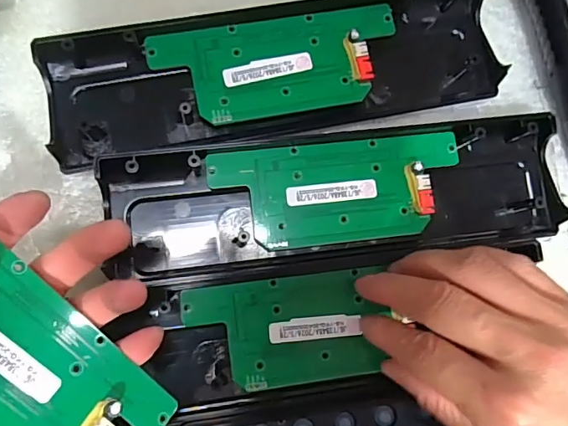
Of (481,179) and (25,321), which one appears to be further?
(481,179)

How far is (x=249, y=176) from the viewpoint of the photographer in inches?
9.81

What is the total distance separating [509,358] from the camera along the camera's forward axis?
0.177 meters

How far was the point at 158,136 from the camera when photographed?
0.253 metres

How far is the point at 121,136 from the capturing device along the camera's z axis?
0.251 m

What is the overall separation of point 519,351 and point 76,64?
24.8cm

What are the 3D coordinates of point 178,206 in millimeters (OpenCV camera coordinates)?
(-57, -4, 249)

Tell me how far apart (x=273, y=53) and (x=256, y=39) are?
0.012 m

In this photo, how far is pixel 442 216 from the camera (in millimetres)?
269

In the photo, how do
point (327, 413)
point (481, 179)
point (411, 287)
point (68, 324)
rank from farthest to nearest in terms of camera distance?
point (481, 179), point (327, 413), point (411, 287), point (68, 324)

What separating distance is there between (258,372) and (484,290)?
0.375ft

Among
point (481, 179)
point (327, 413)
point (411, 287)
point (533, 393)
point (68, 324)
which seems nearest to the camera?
point (533, 393)

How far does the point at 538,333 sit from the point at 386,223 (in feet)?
0.316

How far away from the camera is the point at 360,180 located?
0.256 meters

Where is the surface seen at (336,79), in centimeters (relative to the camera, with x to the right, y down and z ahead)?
(2.9, -7.4, 26.0)

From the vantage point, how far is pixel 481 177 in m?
0.275

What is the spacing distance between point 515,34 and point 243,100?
6.80 inches

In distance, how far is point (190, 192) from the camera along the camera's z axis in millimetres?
251

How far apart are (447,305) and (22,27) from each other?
26.2 cm

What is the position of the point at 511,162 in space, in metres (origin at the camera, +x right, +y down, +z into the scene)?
(0.131, -0.029, 0.274)

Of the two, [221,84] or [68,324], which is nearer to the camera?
[68,324]

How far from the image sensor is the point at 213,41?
0.831ft
